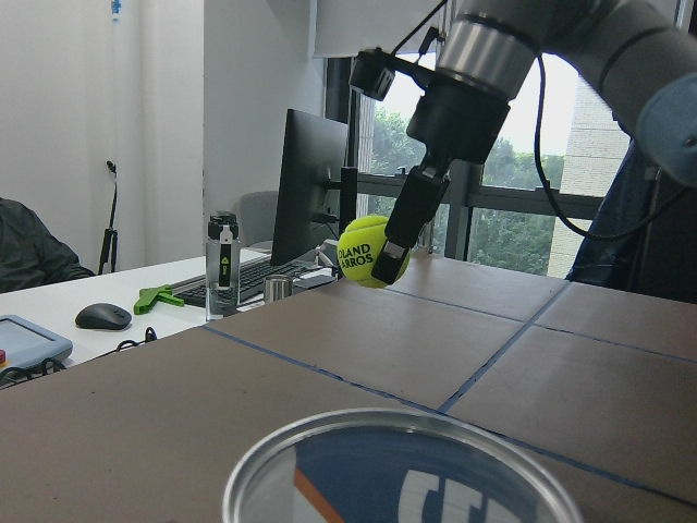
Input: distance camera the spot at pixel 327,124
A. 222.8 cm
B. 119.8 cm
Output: B.
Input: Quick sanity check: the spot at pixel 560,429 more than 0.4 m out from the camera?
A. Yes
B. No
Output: A.
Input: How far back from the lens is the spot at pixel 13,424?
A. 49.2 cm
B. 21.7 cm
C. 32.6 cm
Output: A.
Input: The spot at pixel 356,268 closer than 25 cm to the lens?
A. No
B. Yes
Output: A.
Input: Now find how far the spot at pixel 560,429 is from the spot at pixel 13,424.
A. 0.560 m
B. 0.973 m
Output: A.
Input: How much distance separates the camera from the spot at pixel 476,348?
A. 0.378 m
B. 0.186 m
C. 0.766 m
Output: C.
